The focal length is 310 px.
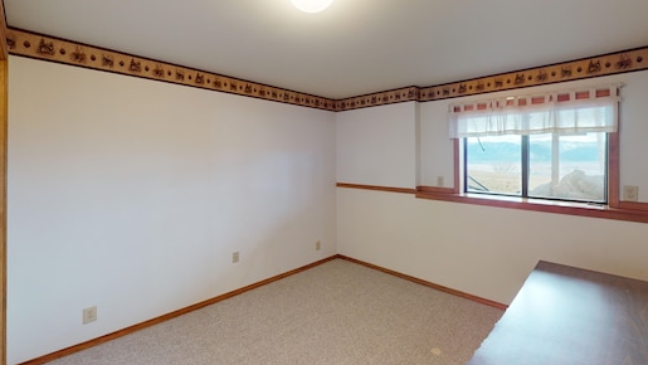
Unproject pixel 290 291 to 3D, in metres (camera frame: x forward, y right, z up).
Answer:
(3.43, -0.37, -1.20)

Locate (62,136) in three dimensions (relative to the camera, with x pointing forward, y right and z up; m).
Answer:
(2.29, -1.88, 0.33)

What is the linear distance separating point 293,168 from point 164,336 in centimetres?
222

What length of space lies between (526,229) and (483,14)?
1994 mm

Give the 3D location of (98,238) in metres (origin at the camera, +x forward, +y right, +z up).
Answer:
(2.45, -1.75, -0.44)

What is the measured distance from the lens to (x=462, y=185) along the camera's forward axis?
3.48 metres

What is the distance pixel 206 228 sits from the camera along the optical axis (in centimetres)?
312

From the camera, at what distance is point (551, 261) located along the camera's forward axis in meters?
2.74

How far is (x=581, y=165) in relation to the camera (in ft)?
9.10

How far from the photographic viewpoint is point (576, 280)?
1.93m

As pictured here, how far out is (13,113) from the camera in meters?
2.11

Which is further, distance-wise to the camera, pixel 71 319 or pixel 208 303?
pixel 208 303

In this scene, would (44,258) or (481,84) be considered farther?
(481,84)

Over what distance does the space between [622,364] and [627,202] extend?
1986 mm

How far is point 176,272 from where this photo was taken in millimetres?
2901

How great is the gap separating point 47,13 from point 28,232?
1410mm

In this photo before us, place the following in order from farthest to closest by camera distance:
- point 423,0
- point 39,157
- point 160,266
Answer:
point 160,266
point 39,157
point 423,0

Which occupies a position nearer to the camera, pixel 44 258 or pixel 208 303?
pixel 44 258

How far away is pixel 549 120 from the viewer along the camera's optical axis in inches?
111

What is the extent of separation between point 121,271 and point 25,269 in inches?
22.7

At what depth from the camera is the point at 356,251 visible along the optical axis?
435 cm

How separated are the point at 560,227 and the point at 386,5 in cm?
239

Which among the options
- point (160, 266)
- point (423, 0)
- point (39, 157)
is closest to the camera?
point (423, 0)
